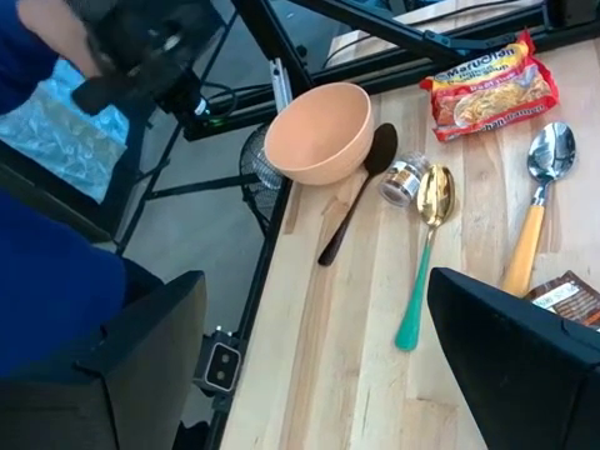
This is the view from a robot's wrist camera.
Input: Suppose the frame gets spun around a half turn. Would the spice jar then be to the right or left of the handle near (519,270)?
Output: right
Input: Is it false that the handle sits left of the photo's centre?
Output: yes
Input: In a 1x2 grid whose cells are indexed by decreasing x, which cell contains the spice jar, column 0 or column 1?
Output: column 0
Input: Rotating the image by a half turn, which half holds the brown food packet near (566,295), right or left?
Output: left
